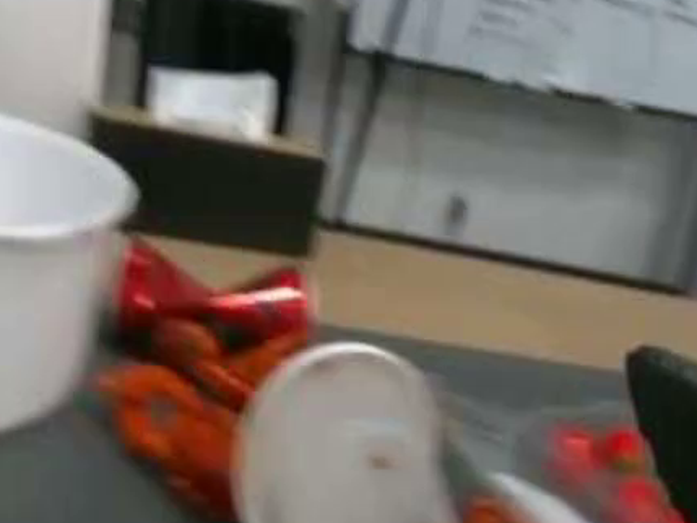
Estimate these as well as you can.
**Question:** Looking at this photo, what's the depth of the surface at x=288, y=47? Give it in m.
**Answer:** 2.764 metres

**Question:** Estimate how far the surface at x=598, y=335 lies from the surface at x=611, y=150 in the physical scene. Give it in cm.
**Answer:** 260.2 centimetres

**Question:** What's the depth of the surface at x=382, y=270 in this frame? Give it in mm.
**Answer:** 793 millimetres

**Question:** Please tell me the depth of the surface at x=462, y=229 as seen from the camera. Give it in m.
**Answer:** 3.164 metres

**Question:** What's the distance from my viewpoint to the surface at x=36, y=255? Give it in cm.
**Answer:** 35.0 centimetres

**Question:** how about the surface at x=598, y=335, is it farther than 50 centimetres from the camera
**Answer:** yes

